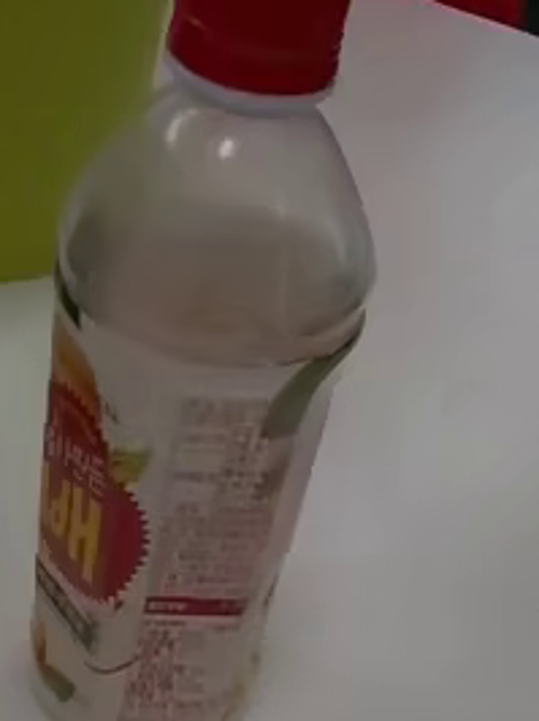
Query: whether the plastic bottle at (201, 391) is farther from the viewer than pixel (529, 421)
True or false?
Result: false
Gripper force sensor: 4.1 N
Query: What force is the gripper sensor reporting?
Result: 4.1 N
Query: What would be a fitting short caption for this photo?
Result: Red-capped bottle with a Korean label
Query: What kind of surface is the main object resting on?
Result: A plain, pale, smooth surface
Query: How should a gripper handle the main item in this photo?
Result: Grip it gently around the middle and keep it upright so it isn't crushed or tipped over.
